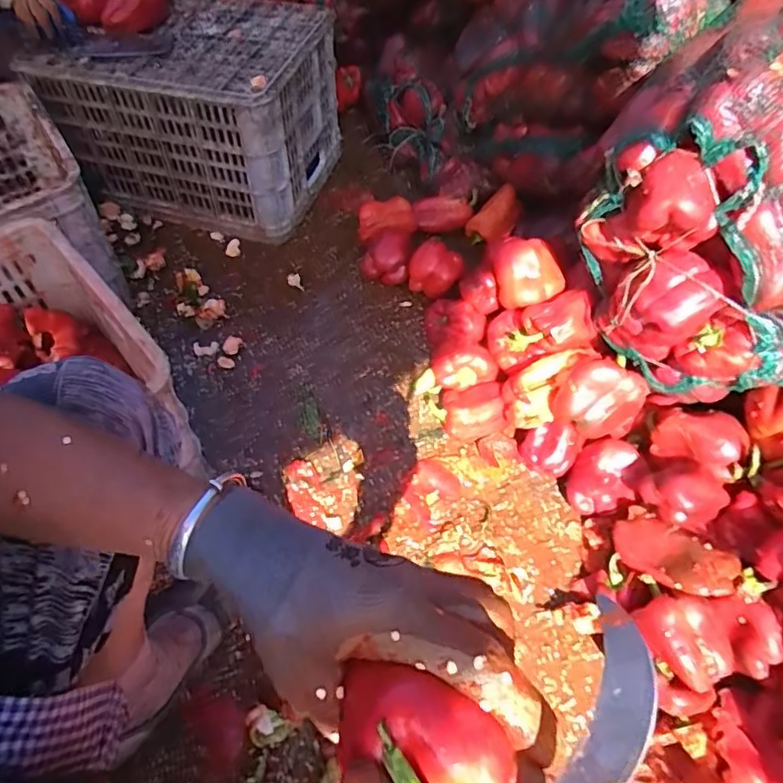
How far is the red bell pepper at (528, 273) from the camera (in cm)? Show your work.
Edge pixels: (493, 273), (563, 273)
Actual size: about 10.5 cm
Apparent size = 563 - 493 = 70 px
Focal length: about 560 px
Depth = focal length * actual size / apparent size = 560 * 10.5 / 70 = 84.0 cm
